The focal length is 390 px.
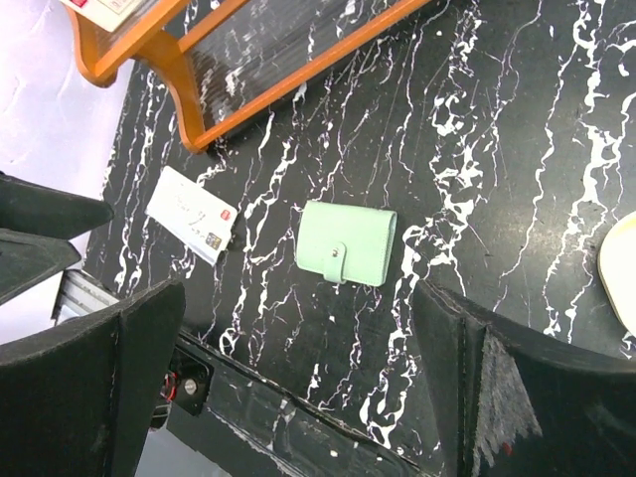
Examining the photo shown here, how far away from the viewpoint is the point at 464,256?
0.358 m

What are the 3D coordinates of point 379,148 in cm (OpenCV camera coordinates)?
(6.4, -10.0, 41.5)

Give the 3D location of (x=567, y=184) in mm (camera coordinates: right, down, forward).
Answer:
(207, -48, 322)

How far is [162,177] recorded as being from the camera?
0.593 metres

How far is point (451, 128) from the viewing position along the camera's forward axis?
14.85 inches

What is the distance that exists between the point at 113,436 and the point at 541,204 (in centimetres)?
34.4

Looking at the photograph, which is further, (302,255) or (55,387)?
(302,255)

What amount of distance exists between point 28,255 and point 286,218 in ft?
0.953

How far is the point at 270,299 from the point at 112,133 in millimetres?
461

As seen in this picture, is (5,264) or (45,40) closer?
(5,264)

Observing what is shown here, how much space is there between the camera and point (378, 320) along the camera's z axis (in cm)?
39.4

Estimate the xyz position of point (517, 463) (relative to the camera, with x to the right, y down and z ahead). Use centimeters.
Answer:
(3.9, 4.3, 7.5)

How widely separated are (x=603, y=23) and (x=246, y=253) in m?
0.419

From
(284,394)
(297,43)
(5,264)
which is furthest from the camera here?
(297,43)

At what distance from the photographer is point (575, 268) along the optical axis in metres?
0.312

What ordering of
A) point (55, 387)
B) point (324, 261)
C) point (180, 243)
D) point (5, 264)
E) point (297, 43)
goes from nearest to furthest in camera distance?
point (55, 387)
point (5, 264)
point (324, 261)
point (297, 43)
point (180, 243)

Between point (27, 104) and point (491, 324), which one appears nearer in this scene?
point (491, 324)

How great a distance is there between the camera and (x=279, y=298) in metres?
0.460

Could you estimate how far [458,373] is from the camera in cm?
9.7

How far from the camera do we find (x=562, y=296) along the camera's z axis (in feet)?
1.032

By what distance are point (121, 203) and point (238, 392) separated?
1.250 ft

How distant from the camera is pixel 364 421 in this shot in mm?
389

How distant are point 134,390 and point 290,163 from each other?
390 mm
